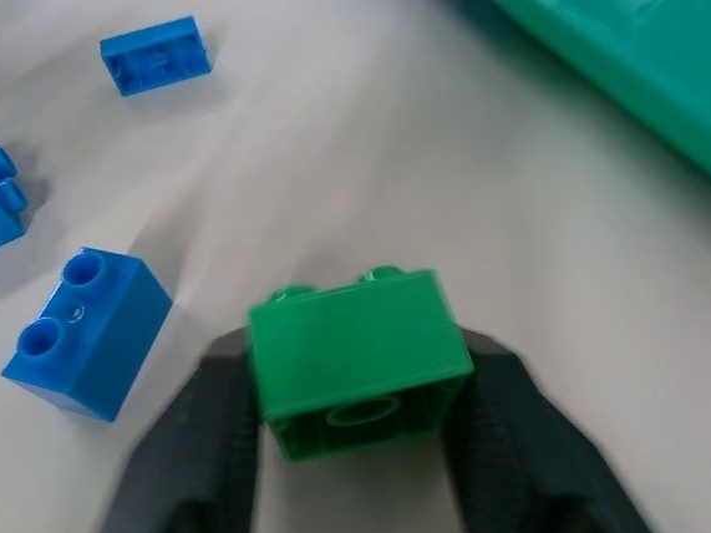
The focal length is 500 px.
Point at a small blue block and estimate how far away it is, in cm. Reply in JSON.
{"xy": [80, 354], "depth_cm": 9.5}
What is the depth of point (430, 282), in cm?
7.9
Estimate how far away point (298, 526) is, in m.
0.085
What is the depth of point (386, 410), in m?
0.079
